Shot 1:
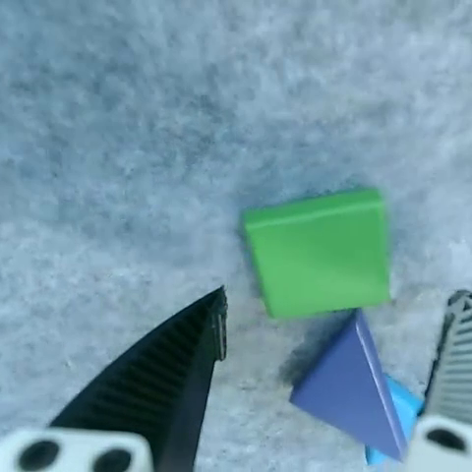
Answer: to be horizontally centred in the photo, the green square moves left.
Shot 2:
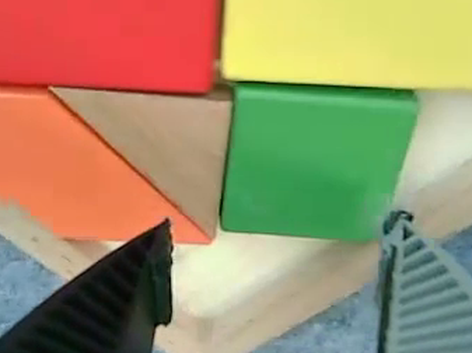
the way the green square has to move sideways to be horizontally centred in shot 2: left.
